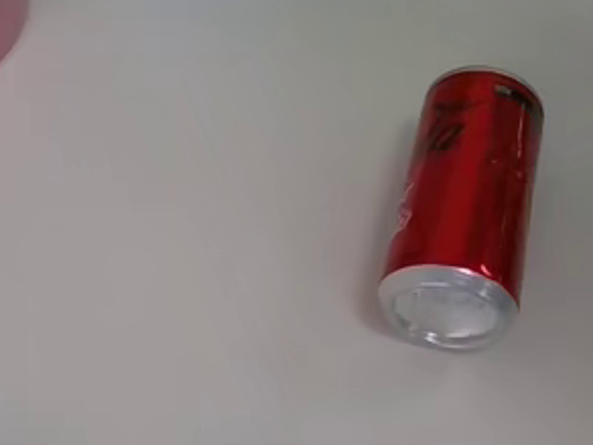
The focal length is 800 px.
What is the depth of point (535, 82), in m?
0.39
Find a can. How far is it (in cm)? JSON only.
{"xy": [455, 257], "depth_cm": 27.2}
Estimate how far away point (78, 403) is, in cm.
28.8
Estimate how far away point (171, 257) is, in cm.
32.1
